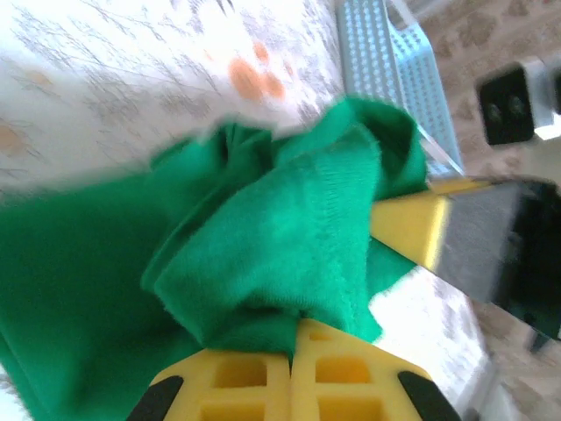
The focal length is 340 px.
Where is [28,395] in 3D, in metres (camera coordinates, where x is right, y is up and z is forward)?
(-0.111, -0.080, 0.147)

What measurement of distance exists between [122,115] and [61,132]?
1.65 inches

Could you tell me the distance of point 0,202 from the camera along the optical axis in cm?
16.2

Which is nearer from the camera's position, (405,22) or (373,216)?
(373,216)

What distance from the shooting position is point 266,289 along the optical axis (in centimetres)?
8.2

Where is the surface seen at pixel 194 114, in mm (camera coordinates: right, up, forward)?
(-71, 77, 271)

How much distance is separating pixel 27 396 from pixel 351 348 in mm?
154

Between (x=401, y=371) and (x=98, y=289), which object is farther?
(x=98, y=289)

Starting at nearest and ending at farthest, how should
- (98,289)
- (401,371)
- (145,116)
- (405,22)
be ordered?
(401,371) → (98,289) → (145,116) → (405,22)

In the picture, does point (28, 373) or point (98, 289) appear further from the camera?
point (98, 289)

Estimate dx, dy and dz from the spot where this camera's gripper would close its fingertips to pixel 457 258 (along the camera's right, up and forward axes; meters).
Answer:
(0.082, 0.012, 0.069)

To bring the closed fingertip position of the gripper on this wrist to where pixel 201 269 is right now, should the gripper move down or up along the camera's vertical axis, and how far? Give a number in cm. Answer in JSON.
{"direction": "up", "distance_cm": 2.1}

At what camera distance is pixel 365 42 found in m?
0.502

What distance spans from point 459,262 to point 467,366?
0.490 m

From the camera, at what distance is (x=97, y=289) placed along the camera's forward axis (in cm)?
17.6

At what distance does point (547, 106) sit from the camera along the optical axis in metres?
0.167

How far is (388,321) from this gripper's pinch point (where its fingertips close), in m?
0.344

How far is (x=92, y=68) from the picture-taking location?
21.8 centimetres

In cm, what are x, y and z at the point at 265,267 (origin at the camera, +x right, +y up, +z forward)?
(-0.4, -1.3, 8.1)

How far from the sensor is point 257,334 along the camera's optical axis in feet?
0.248

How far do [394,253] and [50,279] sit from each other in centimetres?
17.2

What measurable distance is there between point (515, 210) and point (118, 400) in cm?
21.0

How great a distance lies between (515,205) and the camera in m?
0.161

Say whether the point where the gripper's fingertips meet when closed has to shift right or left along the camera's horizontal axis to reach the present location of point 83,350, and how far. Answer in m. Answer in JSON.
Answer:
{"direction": "left", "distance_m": 0.099}

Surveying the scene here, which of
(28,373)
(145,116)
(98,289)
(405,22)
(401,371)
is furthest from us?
(405,22)

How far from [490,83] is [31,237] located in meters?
0.258

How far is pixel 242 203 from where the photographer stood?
0.083m
